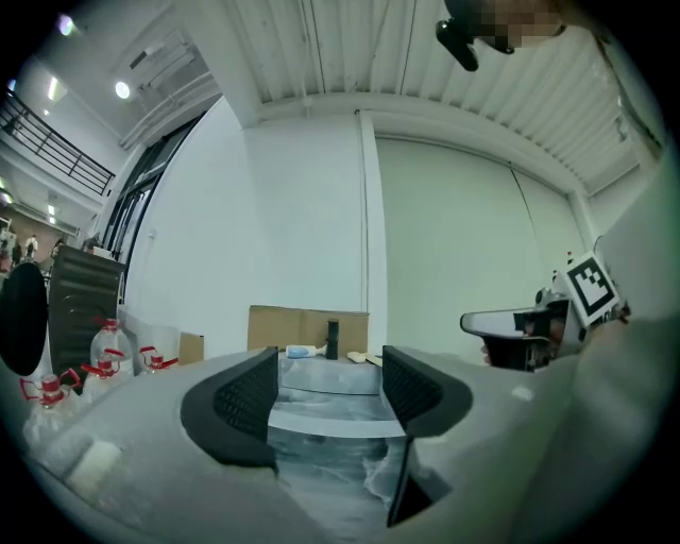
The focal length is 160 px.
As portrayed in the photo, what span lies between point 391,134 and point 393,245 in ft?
3.84

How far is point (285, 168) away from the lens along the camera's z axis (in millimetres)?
1012

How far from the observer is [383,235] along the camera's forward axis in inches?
32.36

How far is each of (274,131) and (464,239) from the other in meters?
1.87

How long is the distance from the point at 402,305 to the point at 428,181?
3.464ft

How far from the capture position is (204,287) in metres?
0.85

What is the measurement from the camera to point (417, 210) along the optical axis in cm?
109.0

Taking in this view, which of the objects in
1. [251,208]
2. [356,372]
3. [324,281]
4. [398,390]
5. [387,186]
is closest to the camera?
[398,390]

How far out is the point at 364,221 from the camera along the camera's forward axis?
86.7cm

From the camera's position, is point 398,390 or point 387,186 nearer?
point 398,390

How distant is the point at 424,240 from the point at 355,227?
537 mm

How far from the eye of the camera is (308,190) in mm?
952

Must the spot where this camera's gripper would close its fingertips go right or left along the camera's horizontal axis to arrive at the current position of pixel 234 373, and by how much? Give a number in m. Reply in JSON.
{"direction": "left", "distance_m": 0.052}

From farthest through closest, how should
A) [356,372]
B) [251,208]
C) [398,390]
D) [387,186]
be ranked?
[387,186] > [251,208] > [356,372] > [398,390]

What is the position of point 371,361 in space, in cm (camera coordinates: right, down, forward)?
(13.3, 36.8, 58.9)

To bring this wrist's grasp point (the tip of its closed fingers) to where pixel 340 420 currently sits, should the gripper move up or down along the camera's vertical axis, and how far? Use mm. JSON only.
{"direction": "down", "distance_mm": 401}

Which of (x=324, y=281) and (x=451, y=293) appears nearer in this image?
(x=324, y=281)

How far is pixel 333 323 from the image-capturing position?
65.3cm

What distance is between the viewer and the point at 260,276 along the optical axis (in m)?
0.84

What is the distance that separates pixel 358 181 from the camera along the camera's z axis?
95.0 centimetres

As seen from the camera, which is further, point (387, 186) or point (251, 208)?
point (387, 186)

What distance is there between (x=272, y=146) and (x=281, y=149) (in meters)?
0.11

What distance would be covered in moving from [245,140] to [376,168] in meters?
1.27

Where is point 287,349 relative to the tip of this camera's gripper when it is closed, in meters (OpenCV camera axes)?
(-0.216, 0.267, 0.491)

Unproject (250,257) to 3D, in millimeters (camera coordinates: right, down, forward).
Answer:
(-517, -77, 872)

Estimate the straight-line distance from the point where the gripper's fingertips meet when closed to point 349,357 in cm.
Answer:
61.5

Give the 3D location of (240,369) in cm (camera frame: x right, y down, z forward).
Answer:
(-4.4, 4.5, 6.0)
